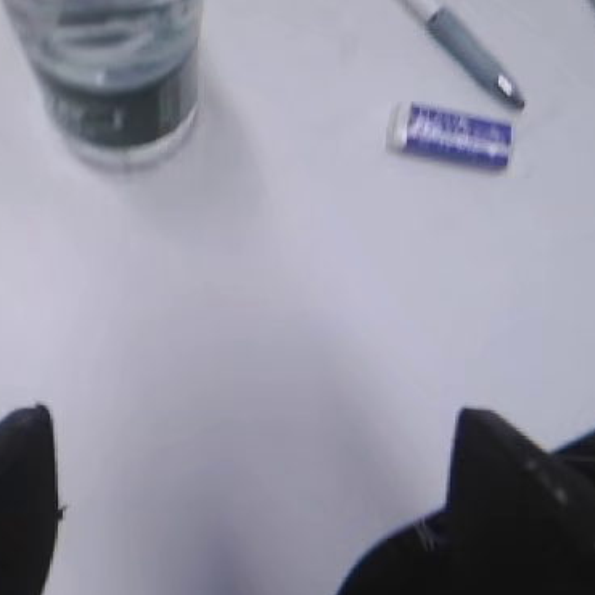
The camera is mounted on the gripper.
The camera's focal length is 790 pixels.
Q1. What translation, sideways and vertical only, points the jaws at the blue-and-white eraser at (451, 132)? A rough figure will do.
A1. right: 8 cm and up: 0 cm

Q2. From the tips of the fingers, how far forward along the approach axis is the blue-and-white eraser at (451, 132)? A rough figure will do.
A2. 22 cm

